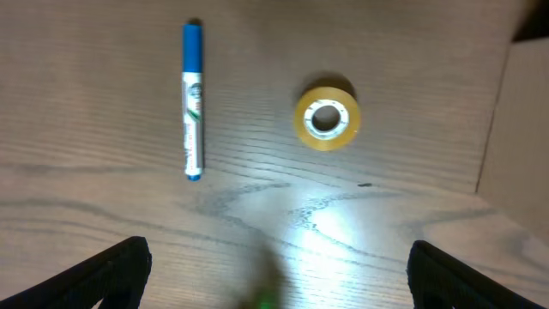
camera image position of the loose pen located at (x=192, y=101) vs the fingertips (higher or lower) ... higher
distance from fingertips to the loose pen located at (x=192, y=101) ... 7.4 in
